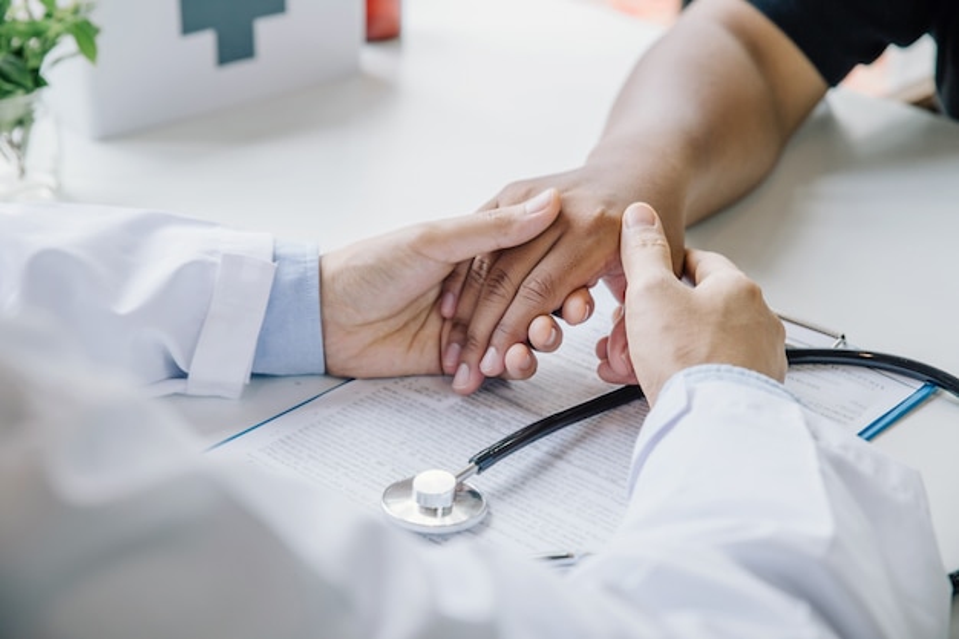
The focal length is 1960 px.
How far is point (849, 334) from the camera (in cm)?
97.6
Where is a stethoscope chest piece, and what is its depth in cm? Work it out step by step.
Pixel: (434, 503)
Opposite edges: (383, 498), (486, 507)
Span in pixels = sqrt((486 - 383)^2 + (507 - 498)^2) = 103 px
Actual span ≈ 4.3 cm
Depth = focal length * actual span / span in pixels = 1960 * 4.3 / 103 = 81.8 cm
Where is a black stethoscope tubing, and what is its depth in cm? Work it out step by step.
Pixel: (638, 394)
Opposite edges: (472, 458), (950, 376)
Span in pixels = sqrt((950 - 472)^2 + (458 - 376)^2) = 485 px
Actual span ≈ 22.5 cm
Depth = focal length * actual span / span in pixels = 1960 * 22.5 / 485 = 90.9 cm
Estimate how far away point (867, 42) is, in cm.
117.2
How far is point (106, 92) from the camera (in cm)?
115.2
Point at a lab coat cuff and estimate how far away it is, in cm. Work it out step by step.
Pixel: (233, 316)
Opposite edges: (212, 394), (255, 233)
Span in pixels = sqrt((255 - 212)^2 + (394 - 233)^2) = 167 px
Actual span ≈ 7.8 cm
Depth = focal length * actual span / span in pixels = 1960 * 7.8 / 167 = 91.5 cm
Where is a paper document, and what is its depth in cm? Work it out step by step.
Pixel: (529, 478)
Opposite edges: (210, 454), (909, 393)
Span in pixels = sqrt((909 - 210)^2 + (454 - 393)^2) = 702 px
Actual span ≈ 31.5 cm
Depth = focal length * actual span / span in pixels = 1960 * 31.5 / 702 = 87.9 cm
